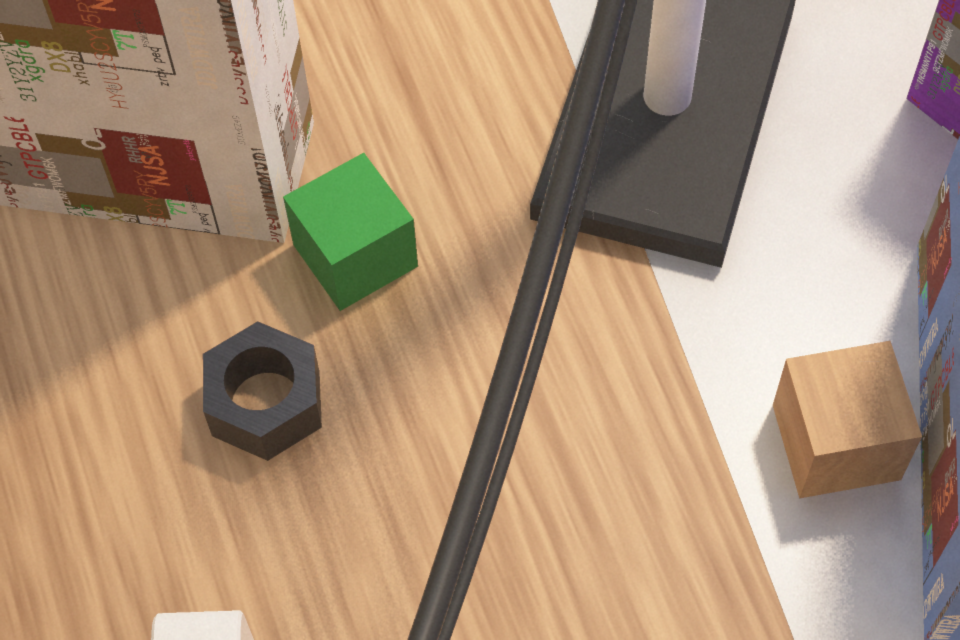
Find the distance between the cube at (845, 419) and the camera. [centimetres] 59.1 centimeters
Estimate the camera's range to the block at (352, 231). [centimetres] 63.1 centimeters
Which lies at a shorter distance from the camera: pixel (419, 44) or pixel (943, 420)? pixel (943, 420)
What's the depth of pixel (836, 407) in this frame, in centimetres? 59.3 centimeters
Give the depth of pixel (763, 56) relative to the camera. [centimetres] 68.6 centimeters
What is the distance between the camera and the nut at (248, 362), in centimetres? 63.3 centimeters
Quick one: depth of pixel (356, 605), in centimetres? 60.2 centimeters
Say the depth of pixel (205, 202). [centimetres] 65.1 centimeters
